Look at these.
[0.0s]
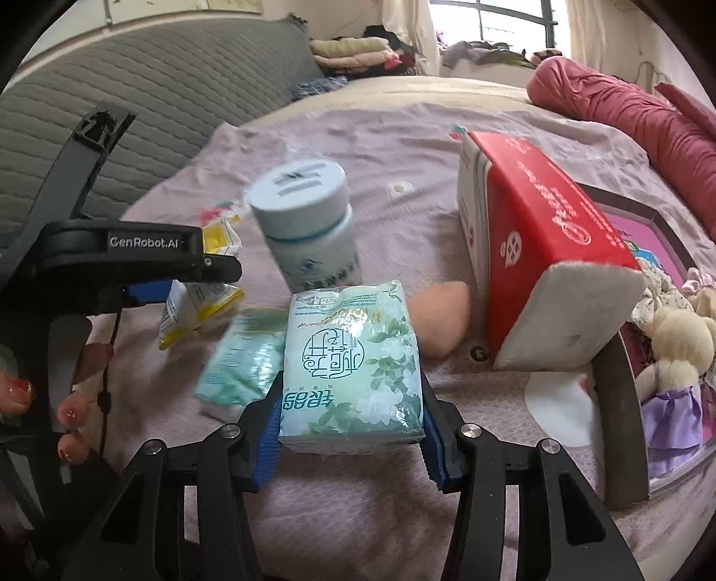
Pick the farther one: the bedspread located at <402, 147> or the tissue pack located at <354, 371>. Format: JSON {"answer": "bedspread"}
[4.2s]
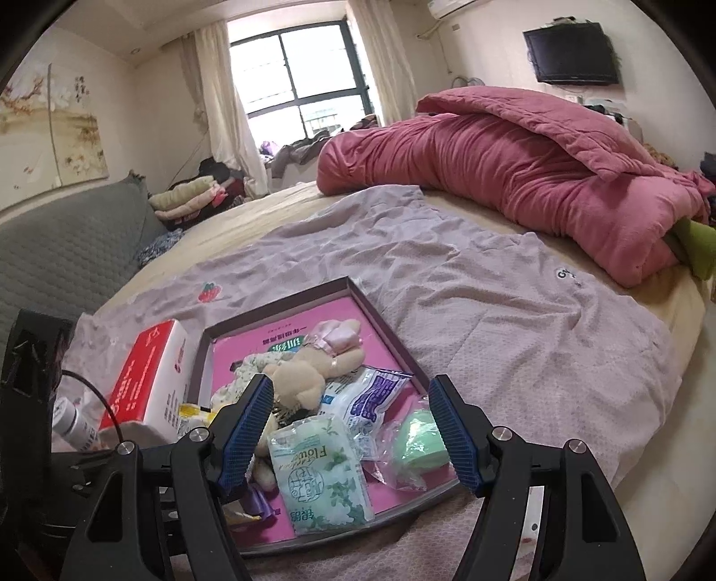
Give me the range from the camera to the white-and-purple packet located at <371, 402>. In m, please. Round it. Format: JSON {"answer_m": 0.20}
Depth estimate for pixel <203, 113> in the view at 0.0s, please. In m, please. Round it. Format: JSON {"answer_m": 0.61}
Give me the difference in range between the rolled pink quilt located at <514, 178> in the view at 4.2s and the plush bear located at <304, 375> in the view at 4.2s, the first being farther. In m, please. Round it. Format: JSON {"answer_m": 0.22}
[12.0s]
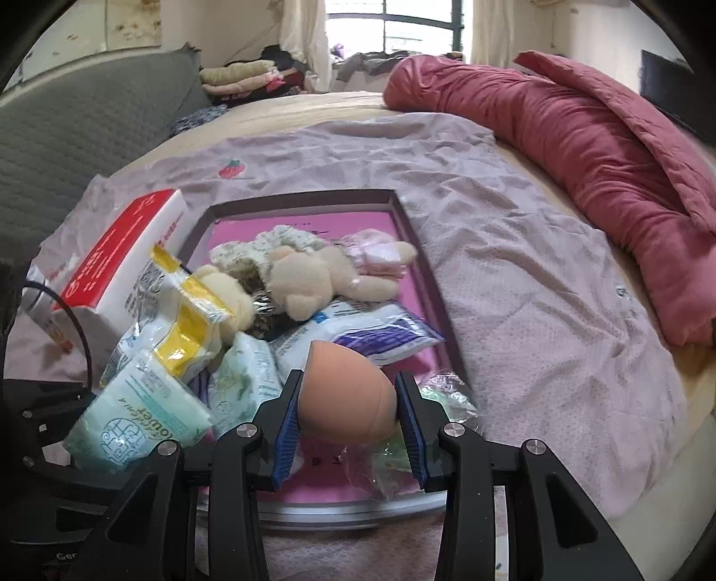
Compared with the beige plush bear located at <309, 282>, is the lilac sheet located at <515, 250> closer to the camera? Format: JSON {"answer": false}
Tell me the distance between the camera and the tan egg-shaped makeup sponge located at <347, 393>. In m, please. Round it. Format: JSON {"answer_m": 0.10}
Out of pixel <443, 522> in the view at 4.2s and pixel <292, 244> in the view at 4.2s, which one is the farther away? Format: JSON {"answer": "pixel <292, 244> in the view at 4.2s"}
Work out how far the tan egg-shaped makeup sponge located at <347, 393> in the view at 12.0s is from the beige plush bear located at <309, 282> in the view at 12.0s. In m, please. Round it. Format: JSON {"answer_m": 0.09}
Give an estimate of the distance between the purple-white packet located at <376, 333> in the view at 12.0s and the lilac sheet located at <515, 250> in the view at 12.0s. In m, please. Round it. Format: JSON {"answer_m": 0.19}
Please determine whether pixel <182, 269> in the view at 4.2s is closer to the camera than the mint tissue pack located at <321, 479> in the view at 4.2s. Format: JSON {"answer": false}
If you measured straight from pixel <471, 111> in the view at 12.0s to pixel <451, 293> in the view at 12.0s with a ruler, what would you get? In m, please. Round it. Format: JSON {"answer_m": 0.75}
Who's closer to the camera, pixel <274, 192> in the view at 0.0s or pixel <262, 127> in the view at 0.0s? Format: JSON {"answer": "pixel <274, 192> in the view at 0.0s"}
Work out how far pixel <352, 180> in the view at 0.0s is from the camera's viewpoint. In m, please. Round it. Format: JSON {"answer_m": 0.31}
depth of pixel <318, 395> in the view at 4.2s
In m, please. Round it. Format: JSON {"answer_m": 0.20}
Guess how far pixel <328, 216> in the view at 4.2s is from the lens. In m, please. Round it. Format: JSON {"answer_m": 0.69}
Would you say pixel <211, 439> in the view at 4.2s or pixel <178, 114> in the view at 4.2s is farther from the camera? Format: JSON {"answer": "pixel <178, 114> in the view at 4.2s"}
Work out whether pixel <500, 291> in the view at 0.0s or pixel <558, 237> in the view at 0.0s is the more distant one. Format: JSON {"answer": "pixel <500, 291> in the view at 0.0s"}
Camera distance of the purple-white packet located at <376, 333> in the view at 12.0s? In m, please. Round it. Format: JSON {"answer_m": 0.16}
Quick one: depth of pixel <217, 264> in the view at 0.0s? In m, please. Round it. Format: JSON {"answer_m": 0.16}
